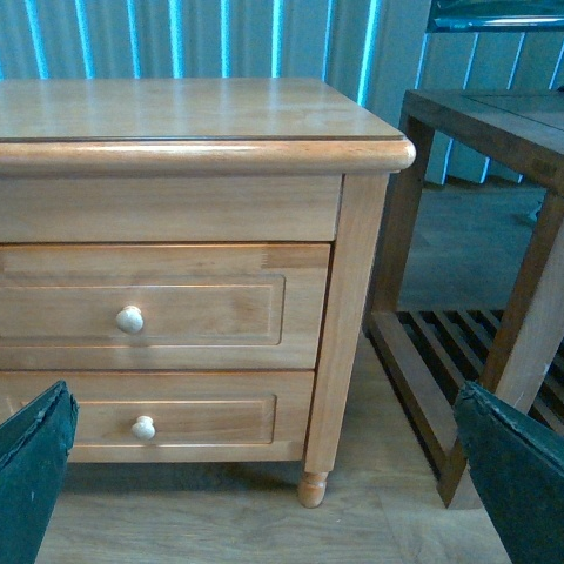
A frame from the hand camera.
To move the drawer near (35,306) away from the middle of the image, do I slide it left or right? left
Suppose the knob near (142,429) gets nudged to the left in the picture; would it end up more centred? no
